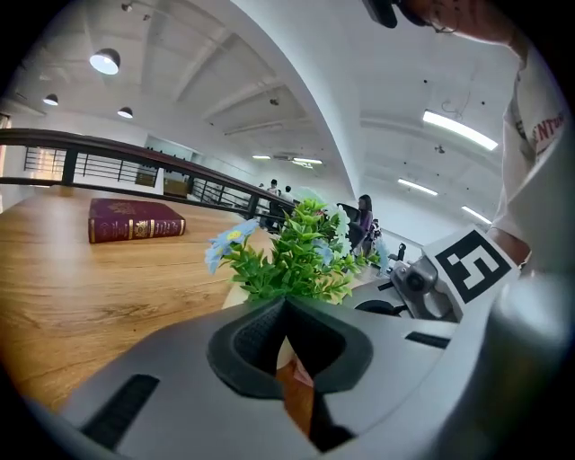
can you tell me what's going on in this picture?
it's a fisheye view from a gripper facing a bunch of flowers and greenery by a wooden table with a book on it, in a big white room with people in the background.

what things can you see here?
there's a dark red book, a wooden table, a leafy plant with flowers, a black and white marker, a black railing, ceiling lights, a gripper and some people.

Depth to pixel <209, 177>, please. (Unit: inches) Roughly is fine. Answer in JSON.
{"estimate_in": 29}

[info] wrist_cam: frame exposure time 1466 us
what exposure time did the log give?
the log gave an exposure time of 1466 us.

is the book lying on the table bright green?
no, it's dark red

